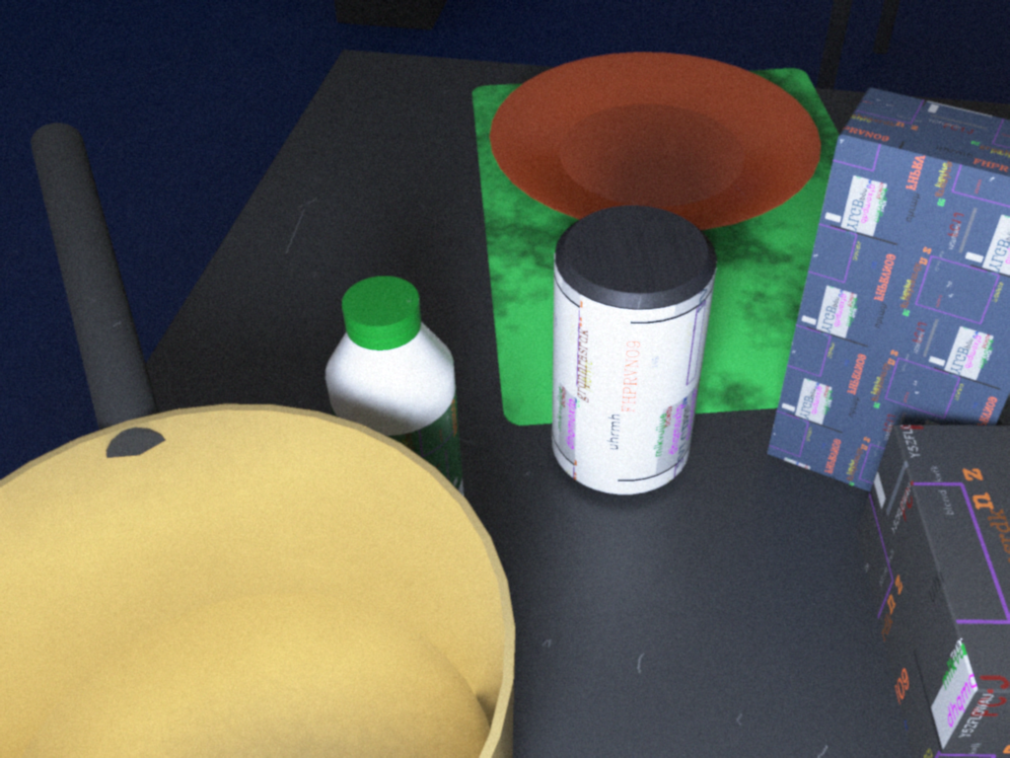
**Is the distance from the camera to point [3, 470] smaller than the distance from the camera to the box at [901, 287]? Reply YES or NO.**
NO

**How far back is the plate at [656, 138] relative to the can at [628, 345], as seen by the camera?**
27.7 cm

**Estimate the distance from the camera to point [269, 264].**
63.4 cm

**Tell me which of point [985, 673] and point [668, 77] sits nearer to the lens.**
Point [985, 673]

**How far away from the viewer does point [116, 452] sit?**
38.9 cm

**How far into the scene is point [627, 140], counting from the camera?**
70.9 cm

**Depth to point [608, 118], please.**
72.9 cm

